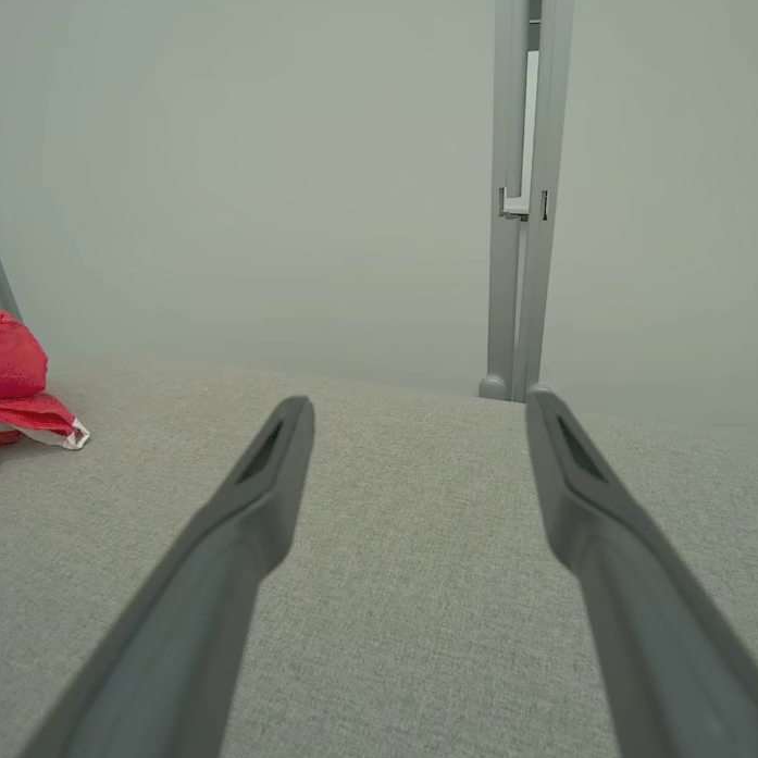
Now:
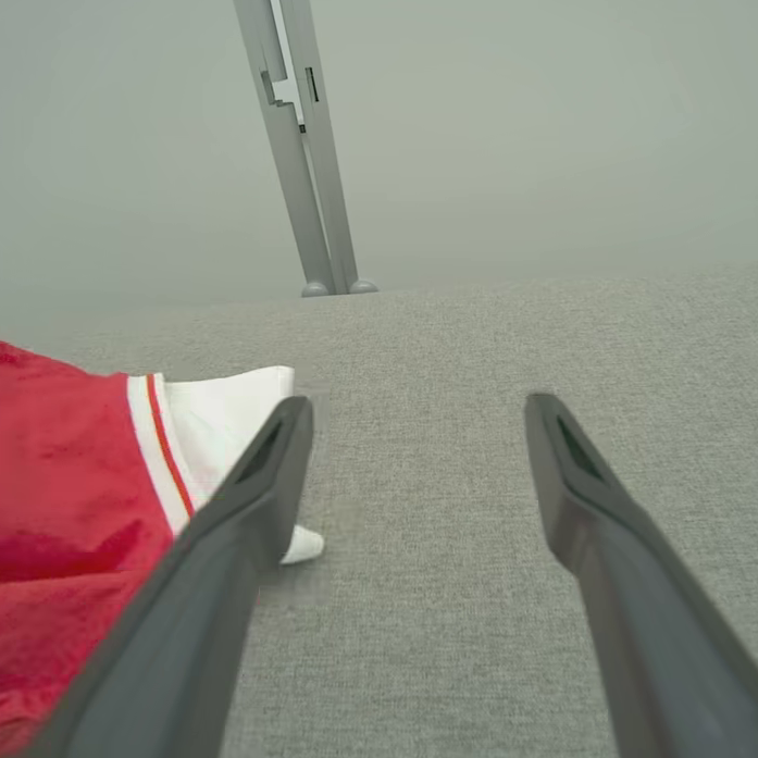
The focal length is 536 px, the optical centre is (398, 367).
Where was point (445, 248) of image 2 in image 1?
[635, 374]
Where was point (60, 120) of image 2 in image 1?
[313, 198]
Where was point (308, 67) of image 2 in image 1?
[544, 191]
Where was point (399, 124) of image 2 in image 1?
[619, 252]
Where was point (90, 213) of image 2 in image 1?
[313, 277]
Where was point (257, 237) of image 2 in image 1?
[451, 326]
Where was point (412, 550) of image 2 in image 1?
hidden
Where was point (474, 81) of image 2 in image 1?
[707, 226]
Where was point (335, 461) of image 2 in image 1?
[577, 599]
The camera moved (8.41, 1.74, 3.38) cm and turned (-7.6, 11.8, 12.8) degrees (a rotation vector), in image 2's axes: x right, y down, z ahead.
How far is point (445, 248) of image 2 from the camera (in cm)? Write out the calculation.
Same point in image 1: (635, 374)
Lens distortion: small
Without the rotation = (635, 374) rotated by (7.6, -11.8, -12.8) degrees = (504, 267)
Shift in x = 504 − 445 = 59 px
Pixels from centre = 504 − 398 = 106 px
Depth = (focal length × move right − pixels from centre × move ahead) / shift = (536 × 8.41 − 106 × 3.38) / 59 = (4507.76 − 358.28) / 59 = 4149.48 / 59 = 70.3 cm
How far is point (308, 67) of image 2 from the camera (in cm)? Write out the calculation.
Same point in image 1: (544, 191)
Lens distortion: small
Without the rotation = (544, 191) rotated by (7.6, -11.8, -12.8) degrees = (384, 98)
Shift in x = 384 − 308 = 76 px
Pixels from centre = 384 − 398 = -14 px
Depth = (focal length × move right − pixels from centre × move ahead) / shift = (536 × 8.41 − (-14) × 3.38) / 76 = (4507.76 − (-47.32)) / 76 = 4555.08 / 76 = 59.9 cm
